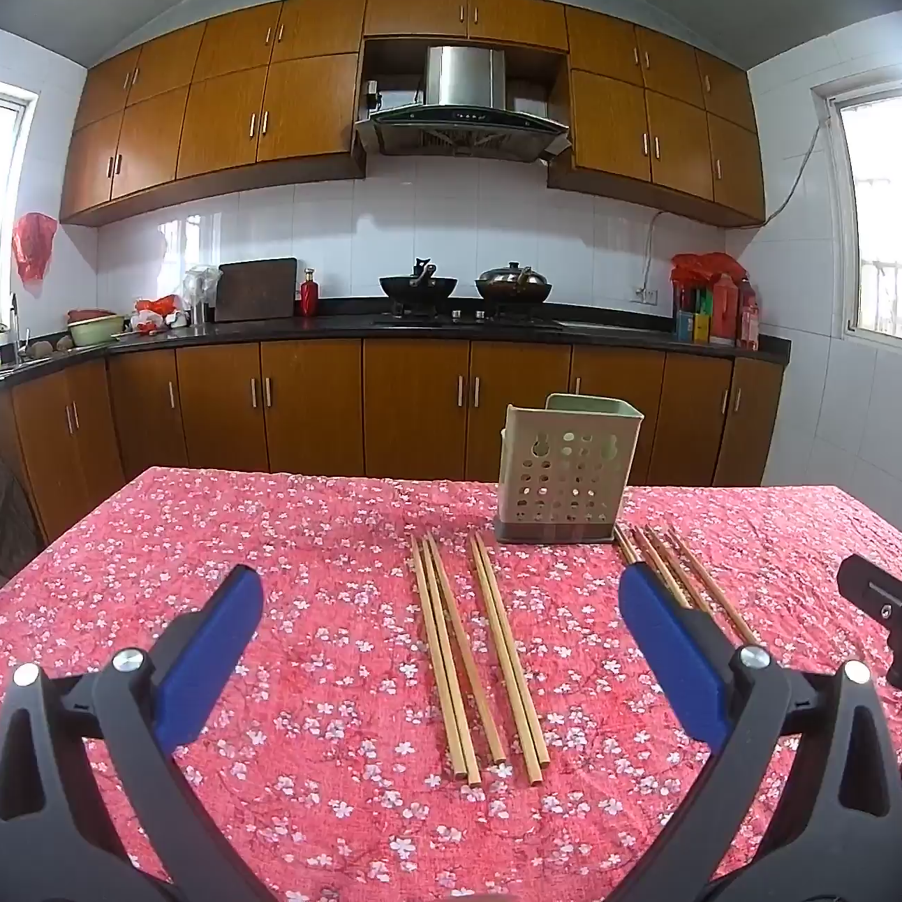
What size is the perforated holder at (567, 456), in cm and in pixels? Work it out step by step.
Actual span ≈ 15.3 cm
Edge pixels: (561, 542), (575, 395)
Span in pixels = √((575 - 561)² + (542 - 395)²) = 148 px
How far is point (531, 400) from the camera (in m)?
1.545
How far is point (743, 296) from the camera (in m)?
1.587
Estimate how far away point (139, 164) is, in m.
1.252
